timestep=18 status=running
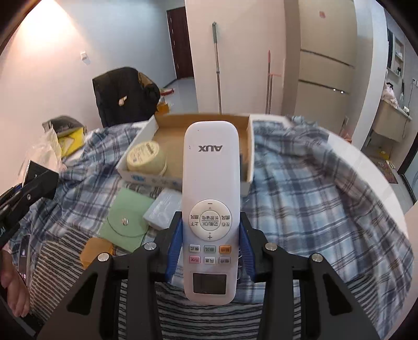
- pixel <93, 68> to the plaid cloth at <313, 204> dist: 241 centimeters.
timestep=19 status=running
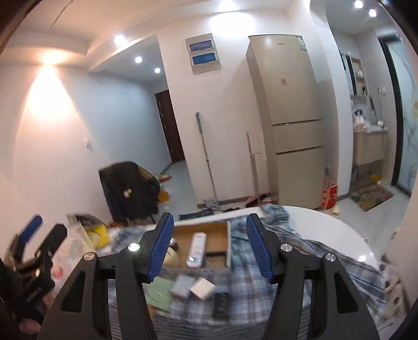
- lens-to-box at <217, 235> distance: 51 centimeters.
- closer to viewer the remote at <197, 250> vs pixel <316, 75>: The remote at <197, 250>.
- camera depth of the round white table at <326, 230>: 39 centimeters.
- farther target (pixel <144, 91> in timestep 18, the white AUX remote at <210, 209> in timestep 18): Pixel <144, 91> in timestep 18.
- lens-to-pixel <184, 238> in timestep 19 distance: 53 centimeters.
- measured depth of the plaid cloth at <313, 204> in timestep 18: 22 centimeters.
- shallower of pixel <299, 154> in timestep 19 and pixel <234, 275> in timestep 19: Pixel <234, 275> in timestep 19.
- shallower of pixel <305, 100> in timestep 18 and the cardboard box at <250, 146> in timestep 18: The cardboard box at <250, 146> in timestep 18.
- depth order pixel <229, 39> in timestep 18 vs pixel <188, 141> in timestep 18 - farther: Pixel <229, 39> in timestep 18.
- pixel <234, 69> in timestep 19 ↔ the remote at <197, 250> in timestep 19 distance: 176 centimeters.
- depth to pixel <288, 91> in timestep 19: 108 centimeters.
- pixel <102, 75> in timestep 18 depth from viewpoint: 104 centimeters.
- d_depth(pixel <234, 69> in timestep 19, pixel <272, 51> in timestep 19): 52 centimeters.
